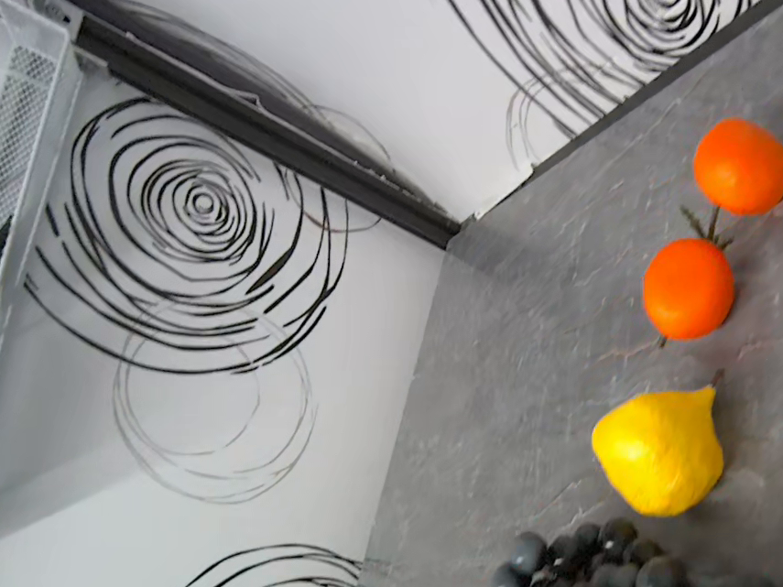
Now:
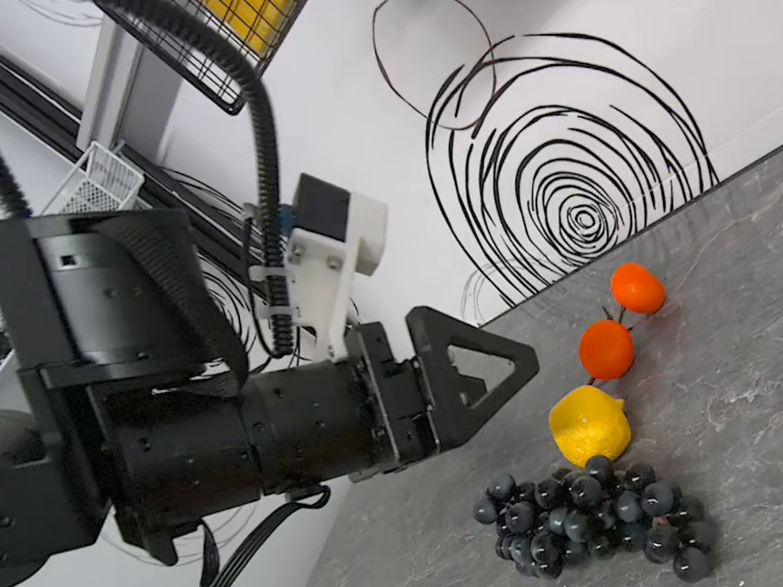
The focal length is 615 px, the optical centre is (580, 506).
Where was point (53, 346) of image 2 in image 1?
out of view
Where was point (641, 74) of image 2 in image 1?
out of view
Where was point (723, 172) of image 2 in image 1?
out of view
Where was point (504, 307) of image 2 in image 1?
[561, 140]
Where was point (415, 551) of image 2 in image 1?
[467, 520]
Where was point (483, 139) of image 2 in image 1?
out of view
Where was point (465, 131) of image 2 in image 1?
out of view
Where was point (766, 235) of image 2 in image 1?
out of view
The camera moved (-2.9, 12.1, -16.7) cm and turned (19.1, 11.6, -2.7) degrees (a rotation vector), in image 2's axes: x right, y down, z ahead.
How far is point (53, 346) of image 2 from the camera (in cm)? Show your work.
Same point in image 1: out of view, so can't triangulate
Estimated depth ≈ 24.0 cm
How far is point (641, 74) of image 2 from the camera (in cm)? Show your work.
Same point in image 1: out of view, so can't triangulate
Estimated depth ≈ 51.7 cm
